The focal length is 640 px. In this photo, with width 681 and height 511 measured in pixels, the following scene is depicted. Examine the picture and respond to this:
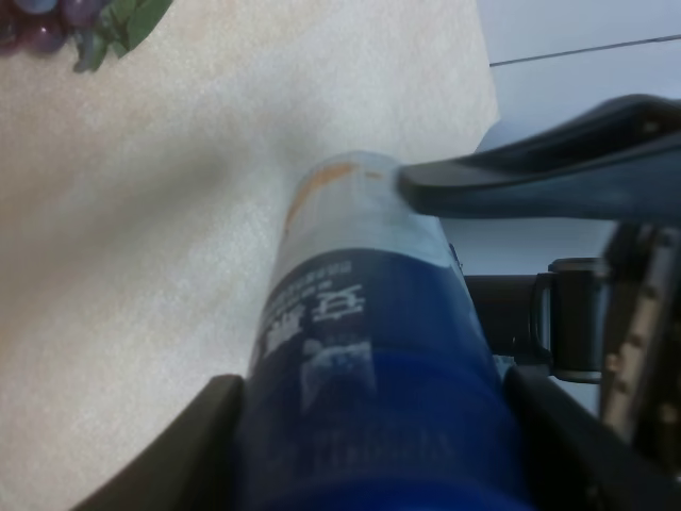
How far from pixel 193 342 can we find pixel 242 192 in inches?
3.56

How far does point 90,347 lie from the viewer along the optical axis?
306 mm

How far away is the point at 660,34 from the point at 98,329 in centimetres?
55.2

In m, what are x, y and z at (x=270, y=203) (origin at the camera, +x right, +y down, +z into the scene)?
(-0.047, -0.035, 0.399)

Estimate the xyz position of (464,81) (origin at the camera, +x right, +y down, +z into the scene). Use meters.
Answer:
(0.114, -0.173, 0.631)

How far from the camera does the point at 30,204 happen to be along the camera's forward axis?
274mm

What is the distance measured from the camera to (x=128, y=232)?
0.314 metres

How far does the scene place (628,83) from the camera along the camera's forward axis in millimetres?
635

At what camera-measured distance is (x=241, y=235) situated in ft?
1.245

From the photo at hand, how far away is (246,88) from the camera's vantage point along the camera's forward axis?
0.373 metres

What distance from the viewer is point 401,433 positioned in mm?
83

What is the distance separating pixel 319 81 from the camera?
16.95 inches

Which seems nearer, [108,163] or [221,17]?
[108,163]

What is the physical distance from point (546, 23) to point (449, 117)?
0.141 metres

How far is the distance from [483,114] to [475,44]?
0.236 feet

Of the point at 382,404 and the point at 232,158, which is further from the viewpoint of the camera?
the point at 232,158

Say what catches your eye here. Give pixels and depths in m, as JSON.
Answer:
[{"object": "can", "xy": [363, 350], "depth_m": 0.095}]

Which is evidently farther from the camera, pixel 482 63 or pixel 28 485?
pixel 482 63
